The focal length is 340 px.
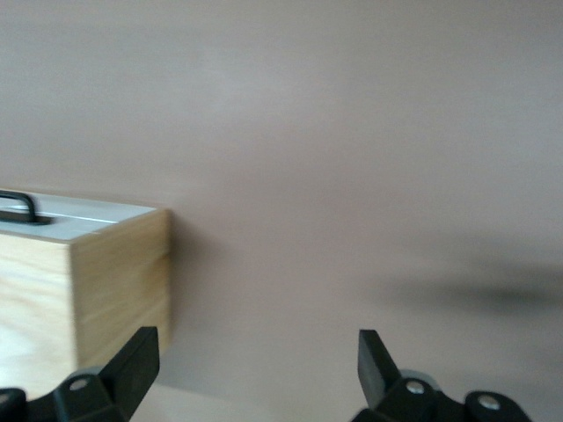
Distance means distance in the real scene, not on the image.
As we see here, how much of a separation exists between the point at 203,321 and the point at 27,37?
540 mm

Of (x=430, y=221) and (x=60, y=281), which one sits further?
(x=430, y=221)

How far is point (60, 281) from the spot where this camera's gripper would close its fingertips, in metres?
0.311

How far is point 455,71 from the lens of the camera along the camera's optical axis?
430 mm

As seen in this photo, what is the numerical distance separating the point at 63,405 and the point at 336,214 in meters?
0.428

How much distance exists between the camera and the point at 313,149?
0.485 meters

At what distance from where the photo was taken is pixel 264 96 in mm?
483

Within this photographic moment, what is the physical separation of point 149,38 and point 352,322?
52.5cm

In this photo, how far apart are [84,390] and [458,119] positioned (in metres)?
0.478

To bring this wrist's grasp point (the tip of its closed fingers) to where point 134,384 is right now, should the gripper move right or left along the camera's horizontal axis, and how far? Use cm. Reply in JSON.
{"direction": "left", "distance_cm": 4.5}

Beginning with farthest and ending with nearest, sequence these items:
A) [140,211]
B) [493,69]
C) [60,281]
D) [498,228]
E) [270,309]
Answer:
[270,309] > [140,211] > [498,228] > [493,69] > [60,281]

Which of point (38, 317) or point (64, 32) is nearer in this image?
point (38, 317)

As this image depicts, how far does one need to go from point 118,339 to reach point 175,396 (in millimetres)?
238

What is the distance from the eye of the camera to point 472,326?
0.490 metres

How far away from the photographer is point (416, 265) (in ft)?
1.605

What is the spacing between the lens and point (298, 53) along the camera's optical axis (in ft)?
1.518

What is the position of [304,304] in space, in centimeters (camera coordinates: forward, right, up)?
(53.6, 3.3, -14.5)

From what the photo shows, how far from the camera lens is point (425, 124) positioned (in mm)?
450

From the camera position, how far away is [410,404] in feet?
0.316

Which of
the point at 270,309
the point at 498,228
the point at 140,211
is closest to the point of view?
the point at 498,228

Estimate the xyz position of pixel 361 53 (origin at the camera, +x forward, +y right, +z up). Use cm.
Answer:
(44.7, 10.3, 21.1)

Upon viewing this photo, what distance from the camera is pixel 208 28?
47.9cm

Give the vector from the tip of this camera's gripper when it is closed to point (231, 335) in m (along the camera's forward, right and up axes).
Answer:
(0.409, -0.077, -0.148)

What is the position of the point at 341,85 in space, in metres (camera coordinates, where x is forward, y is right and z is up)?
(0.460, 0.079, 0.172)

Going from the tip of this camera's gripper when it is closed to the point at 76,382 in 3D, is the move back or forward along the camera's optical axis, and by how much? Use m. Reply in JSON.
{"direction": "back", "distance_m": 0.056}

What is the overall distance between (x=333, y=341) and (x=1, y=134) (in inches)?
26.19

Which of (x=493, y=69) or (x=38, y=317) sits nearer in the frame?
(x=38, y=317)
